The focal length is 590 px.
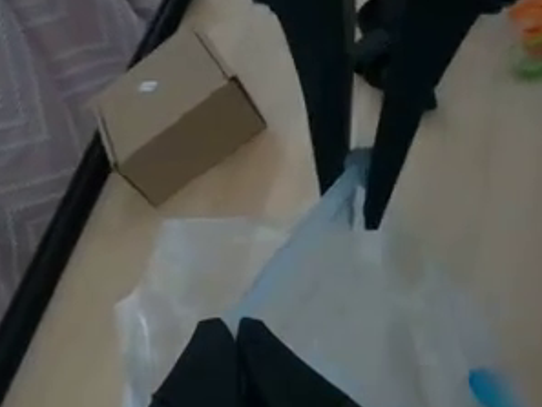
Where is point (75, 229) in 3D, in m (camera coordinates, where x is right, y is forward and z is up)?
(-0.158, 0.460, -0.020)

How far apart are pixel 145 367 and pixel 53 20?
1.076 m

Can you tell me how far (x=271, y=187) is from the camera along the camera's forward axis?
396 mm

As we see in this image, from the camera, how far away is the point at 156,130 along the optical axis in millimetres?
405

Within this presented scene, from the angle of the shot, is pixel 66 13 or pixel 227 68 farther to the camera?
pixel 66 13

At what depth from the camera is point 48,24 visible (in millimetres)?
1216

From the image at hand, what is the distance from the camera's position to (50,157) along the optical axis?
3.843 feet

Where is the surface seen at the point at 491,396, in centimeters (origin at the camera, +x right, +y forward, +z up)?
(9.2, 26.0, -8.2)

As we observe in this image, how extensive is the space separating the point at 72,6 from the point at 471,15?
1.258 metres

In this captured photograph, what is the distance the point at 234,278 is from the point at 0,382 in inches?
7.47

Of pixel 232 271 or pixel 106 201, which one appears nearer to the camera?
pixel 232 271

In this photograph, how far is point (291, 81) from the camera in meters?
0.454

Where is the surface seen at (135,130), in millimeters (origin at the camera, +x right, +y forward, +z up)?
(-98, 418, 52)

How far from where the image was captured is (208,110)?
406 mm

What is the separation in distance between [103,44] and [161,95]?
993 mm

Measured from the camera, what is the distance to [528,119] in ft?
1.112

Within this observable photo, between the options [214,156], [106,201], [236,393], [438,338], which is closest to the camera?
[236,393]

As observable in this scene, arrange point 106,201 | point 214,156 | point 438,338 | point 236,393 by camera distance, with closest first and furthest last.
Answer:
1. point 236,393
2. point 438,338
3. point 214,156
4. point 106,201

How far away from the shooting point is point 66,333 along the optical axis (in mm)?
402

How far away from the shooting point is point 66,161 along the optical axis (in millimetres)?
1207

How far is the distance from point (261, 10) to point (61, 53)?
2.795 feet

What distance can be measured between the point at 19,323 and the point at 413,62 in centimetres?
35.5
